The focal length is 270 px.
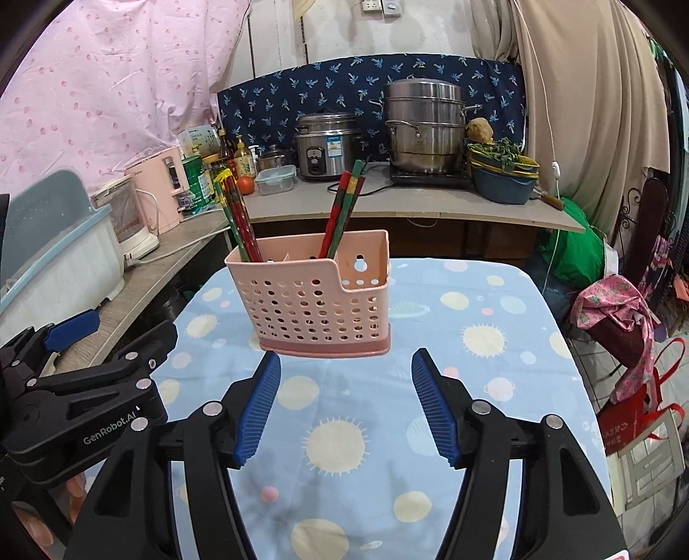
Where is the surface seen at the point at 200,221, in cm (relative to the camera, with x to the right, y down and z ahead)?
(-44.0, -20.6, 70.0)

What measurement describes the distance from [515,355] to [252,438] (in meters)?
0.354

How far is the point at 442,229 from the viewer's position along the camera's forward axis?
2.569 feet

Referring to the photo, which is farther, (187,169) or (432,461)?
(187,169)

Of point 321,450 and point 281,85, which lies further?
point 281,85

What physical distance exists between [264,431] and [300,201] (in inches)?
26.86

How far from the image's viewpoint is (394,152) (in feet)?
2.689

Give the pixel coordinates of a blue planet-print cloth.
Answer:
(474, 388)

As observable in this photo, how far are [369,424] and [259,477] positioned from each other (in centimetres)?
13.6

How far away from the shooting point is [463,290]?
42.9 centimetres

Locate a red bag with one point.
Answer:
(637,414)

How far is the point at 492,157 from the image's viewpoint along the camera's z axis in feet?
1.995

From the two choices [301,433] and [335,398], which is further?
[335,398]

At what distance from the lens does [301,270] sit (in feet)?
0.897

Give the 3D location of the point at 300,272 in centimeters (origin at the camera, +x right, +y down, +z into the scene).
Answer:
(-4.7, -1.8, 27.5)

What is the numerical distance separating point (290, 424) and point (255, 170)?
110.4 cm

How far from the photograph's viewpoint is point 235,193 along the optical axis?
0.307 metres

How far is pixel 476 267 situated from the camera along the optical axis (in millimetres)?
480

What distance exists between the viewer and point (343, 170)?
0.920 metres

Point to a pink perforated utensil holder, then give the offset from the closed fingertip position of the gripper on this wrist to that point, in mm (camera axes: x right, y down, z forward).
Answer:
[312, 297], offset (-38, -27, 165)
